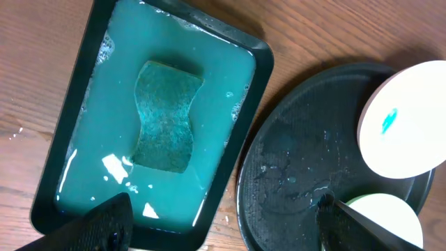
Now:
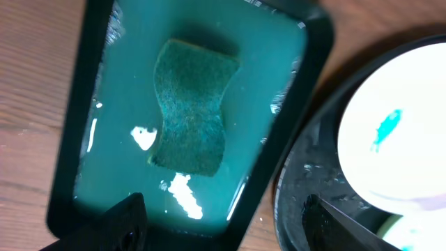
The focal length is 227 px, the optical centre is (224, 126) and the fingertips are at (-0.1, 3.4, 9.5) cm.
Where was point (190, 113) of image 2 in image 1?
[164, 118]
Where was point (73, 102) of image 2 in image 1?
[65, 110]
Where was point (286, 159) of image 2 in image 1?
[245, 158]
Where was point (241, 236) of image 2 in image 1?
[206, 232]
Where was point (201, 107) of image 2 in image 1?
[173, 114]
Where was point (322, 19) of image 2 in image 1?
[264, 49]
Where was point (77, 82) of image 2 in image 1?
[70, 93]
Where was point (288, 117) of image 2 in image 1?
[243, 123]
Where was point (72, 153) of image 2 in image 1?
[59, 155]
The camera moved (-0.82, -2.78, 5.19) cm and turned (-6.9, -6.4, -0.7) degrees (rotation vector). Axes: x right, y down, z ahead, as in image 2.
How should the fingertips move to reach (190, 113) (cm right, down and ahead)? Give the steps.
Match in image 1: (164, 118)
Lens distortion: small
Without the rotation = (164, 118) rotated by (6.9, 6.4, 0.7) degrees = (190, 90)
Shift in y = 90 − 113 = -23 px
Pixels from centre = 90 − 126 = -36 px
Depth = (focal length × move down − pixels from centre × move ahead) ÷ shift = (227 × (-2.78) − (-36) × 5.19) ÷ (-23) = (-631.06 − (-186.84)) ÷ (-23) = -444.22 ÷ (-23) = 19.3 cm
Right of the camera = (x − centre x) × depth ÷ focal length = (190 − 224) × 19.3 ÷ 227 = -2.9 cm
Down from the camera = (y − centre y) × depth ÷ focal length = (113 − 126) × 19.3 ÷ 227 = -1.1 cm
From the fingertips = (right, down, depth) − fingertips = (-2.9, -1.1, 19.3) − (-0.1, 3.4, 9.5) = (-2.8, -4.5, 9.8) cm
Between the fingers? no
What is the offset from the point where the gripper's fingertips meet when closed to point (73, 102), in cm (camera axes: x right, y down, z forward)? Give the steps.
Match in image 1: (65, 110)
Lens distortion: small
Without the rotation = (65, 110) rotated by (6.9, 6.4, 0.7) degrees = (98, 82)
Shift in x = 98 − 73 = 25 px
Pixels from centre = 98 − 224 = -126 px
Depth = (focal length × move right − pixels from centre × move ahead) ÷ shift = (227 × (-0.82) − (-126) × 5.19) ÷ 25 = (-186.14 − (-653.94)) ÷ 25 = 467.8 ÷ 25 = 18.7 cm
Right of the camera ≈ -12.6 cm
Down from the camera ≈ -1.9 cm
From the fingertips = (right, down, depth) − fingertips = (-12.6, -1.9, 18.7) − (-0.1, 3.4, 9.5) = (-12.5, -5.3, 9.2) cm
Between the fingers? no
